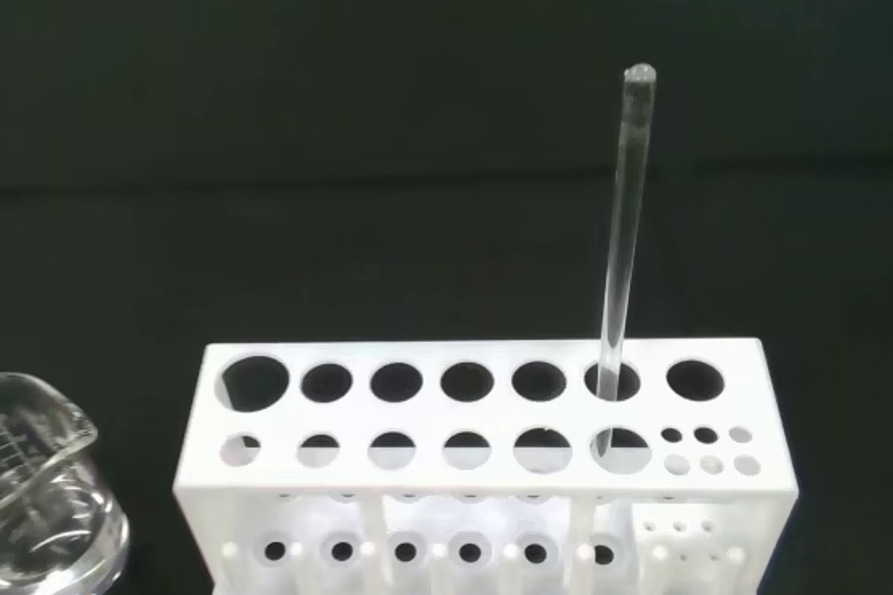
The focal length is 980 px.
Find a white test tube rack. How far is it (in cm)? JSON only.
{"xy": [484, 488], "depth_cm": 35.8}
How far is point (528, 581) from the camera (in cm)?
42.1
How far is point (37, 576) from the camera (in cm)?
41.0
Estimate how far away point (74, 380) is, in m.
0.523
